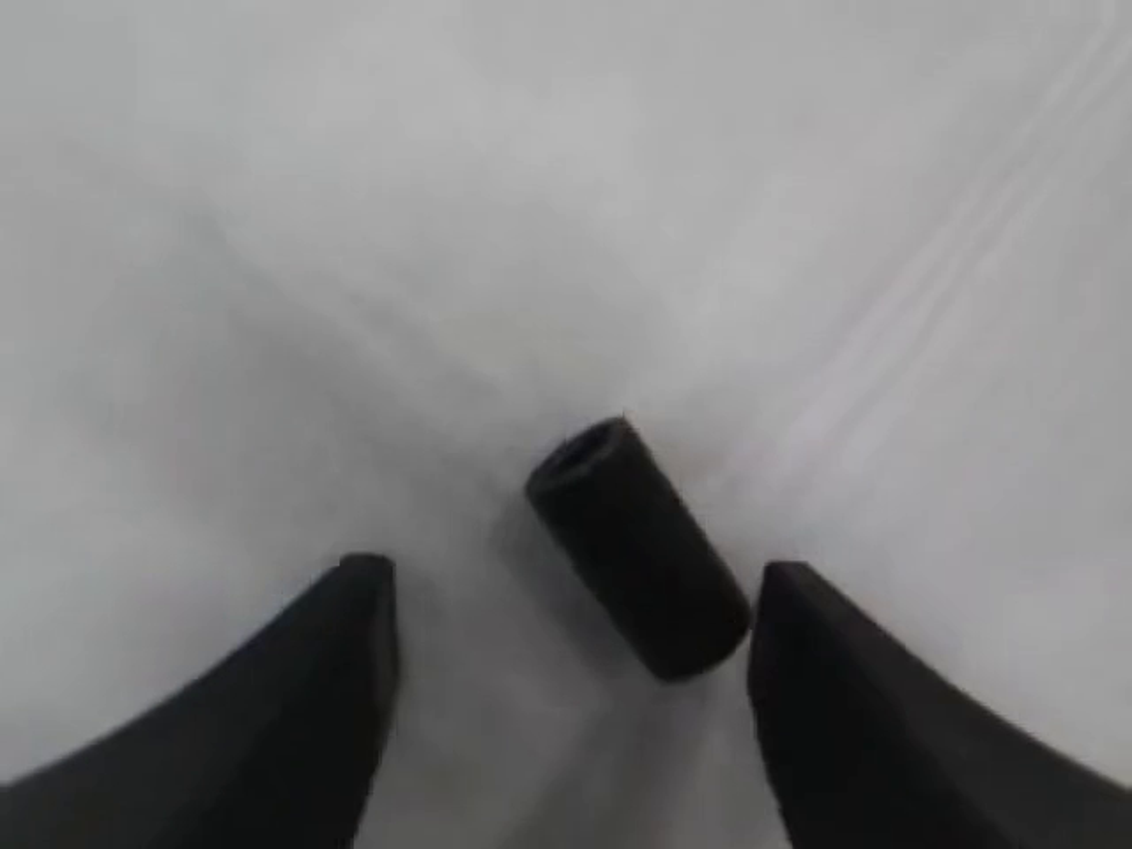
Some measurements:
Quick check: width of the black sleeve in cm? Answer in JSON. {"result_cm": 1.6}
What's the biggest dimension of the black sleeve in cm? Answer in JSON. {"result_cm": 3.5}
